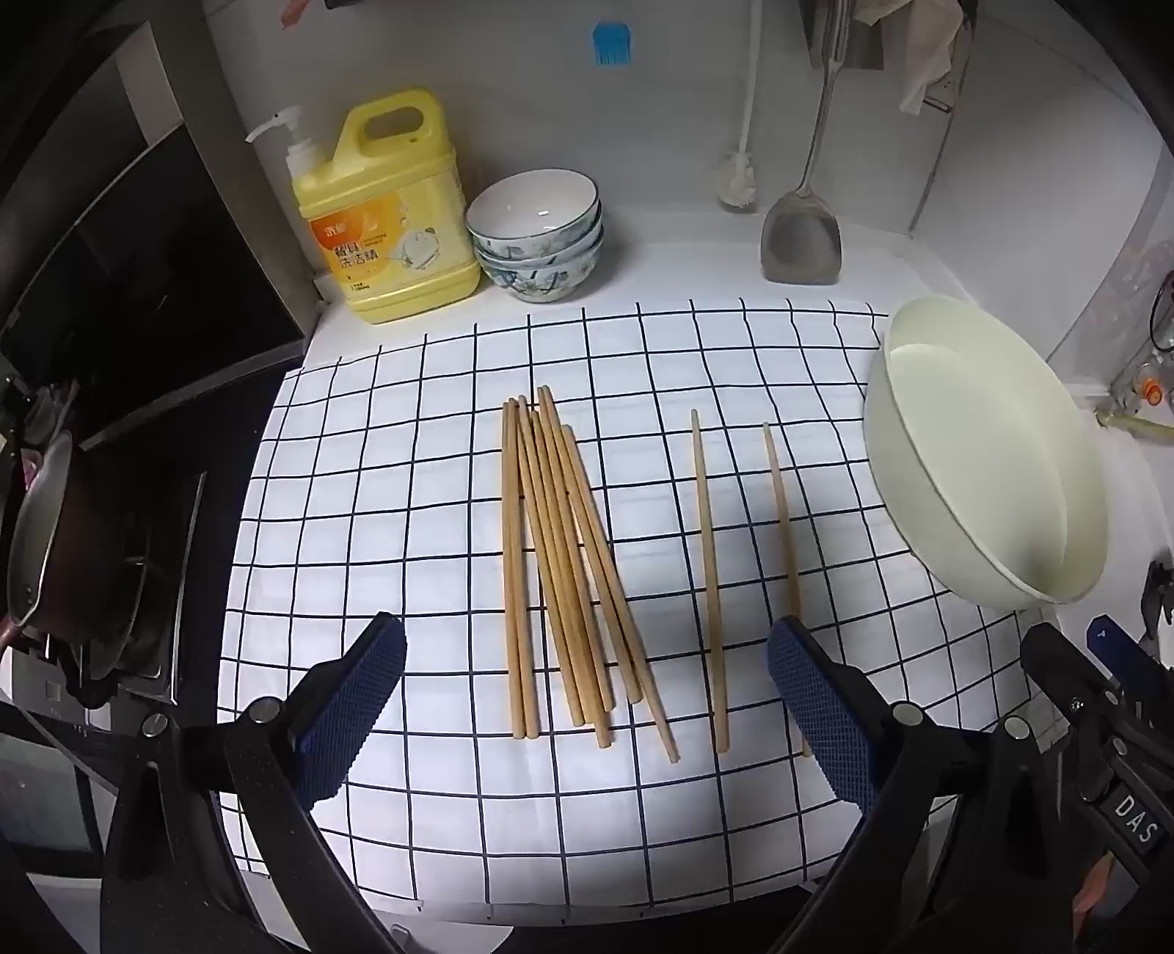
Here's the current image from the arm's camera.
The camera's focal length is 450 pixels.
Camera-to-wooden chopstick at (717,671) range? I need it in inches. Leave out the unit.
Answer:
9.6
